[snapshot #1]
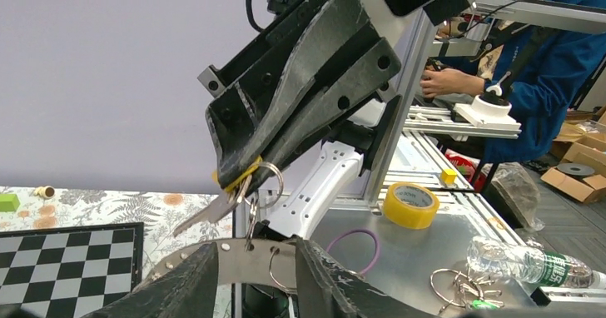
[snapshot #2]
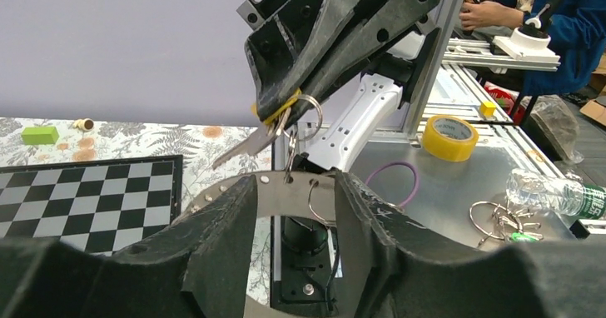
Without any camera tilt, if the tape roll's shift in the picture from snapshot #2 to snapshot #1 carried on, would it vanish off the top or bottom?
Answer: Bottom.
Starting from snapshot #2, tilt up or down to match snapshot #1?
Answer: Up.
